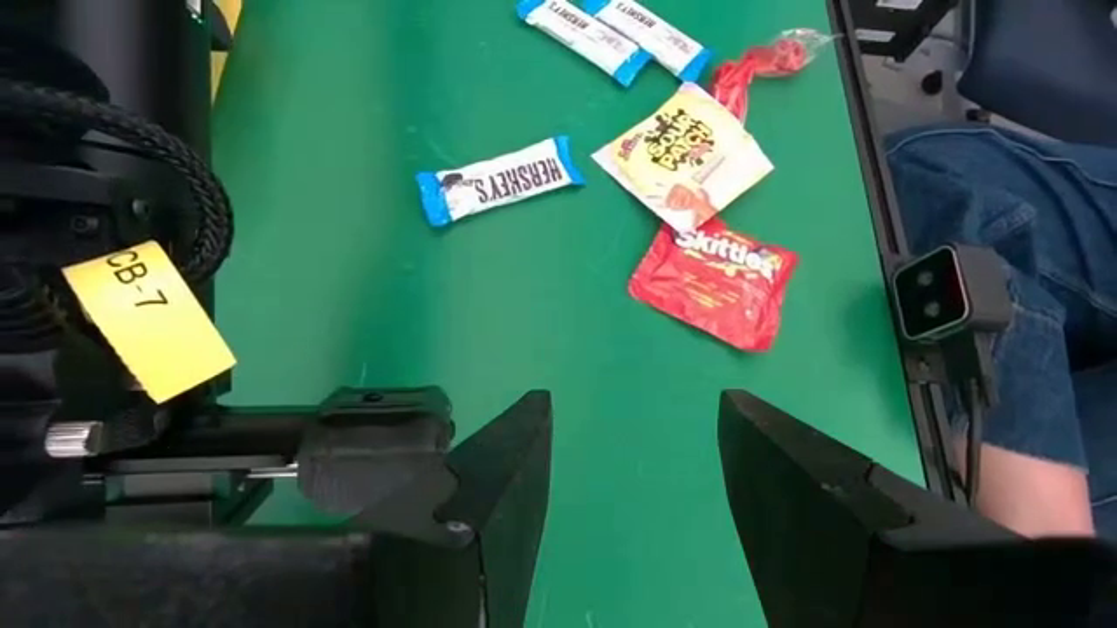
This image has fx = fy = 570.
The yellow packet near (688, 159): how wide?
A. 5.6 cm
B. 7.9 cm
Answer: B
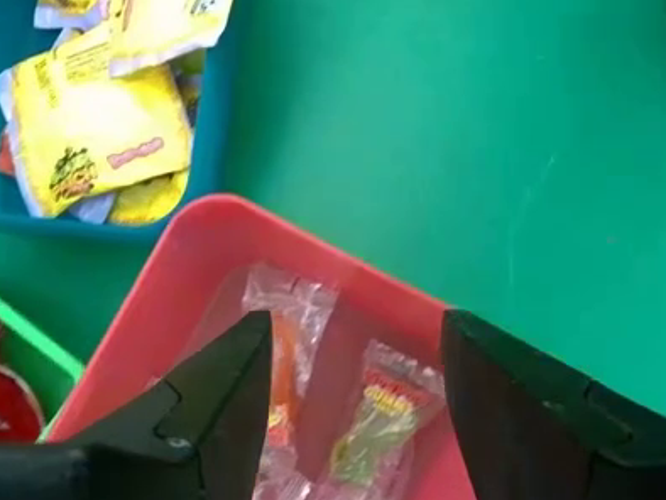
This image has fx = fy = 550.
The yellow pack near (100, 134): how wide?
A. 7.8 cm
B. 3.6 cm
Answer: A
